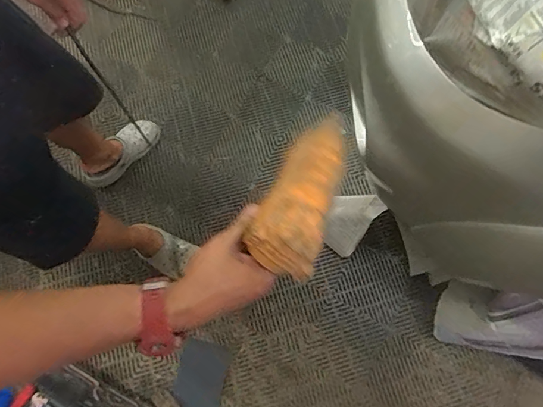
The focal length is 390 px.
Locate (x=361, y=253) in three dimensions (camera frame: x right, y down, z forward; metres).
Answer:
(0.291, 0.160, 1.247)

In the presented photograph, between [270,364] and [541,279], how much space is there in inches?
29.99

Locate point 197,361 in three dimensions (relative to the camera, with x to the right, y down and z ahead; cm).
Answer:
(-22.2, 47.9, 121.4)

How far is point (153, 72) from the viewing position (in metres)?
1.621

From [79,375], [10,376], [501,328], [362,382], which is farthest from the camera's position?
[362,382]

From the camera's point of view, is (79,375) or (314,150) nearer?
(314,150)

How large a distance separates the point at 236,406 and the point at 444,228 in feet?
2.532

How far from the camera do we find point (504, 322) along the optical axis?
2.776ft

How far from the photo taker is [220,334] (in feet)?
3.884

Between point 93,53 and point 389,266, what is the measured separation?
131.1cm

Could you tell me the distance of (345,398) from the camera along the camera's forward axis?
1.132 metres

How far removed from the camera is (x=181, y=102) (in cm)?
159.7

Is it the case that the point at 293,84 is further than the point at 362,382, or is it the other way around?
the point at 293,84

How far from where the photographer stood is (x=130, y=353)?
119.9 cm

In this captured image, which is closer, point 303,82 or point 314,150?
point 314,150

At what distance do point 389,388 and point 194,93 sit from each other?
1.323 meters

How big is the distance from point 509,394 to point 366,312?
0.459 meters

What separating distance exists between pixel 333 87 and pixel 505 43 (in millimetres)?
1649

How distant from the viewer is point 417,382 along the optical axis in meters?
1.129

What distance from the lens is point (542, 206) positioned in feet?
1.570

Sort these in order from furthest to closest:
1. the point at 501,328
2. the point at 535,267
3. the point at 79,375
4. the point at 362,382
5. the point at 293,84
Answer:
the point at 293,84, the point at 362,382, the point at 79,375, the point at 501,328, the point at 535,267

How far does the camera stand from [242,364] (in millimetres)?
1181

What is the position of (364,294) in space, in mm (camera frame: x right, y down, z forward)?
(296, 288, 1228)
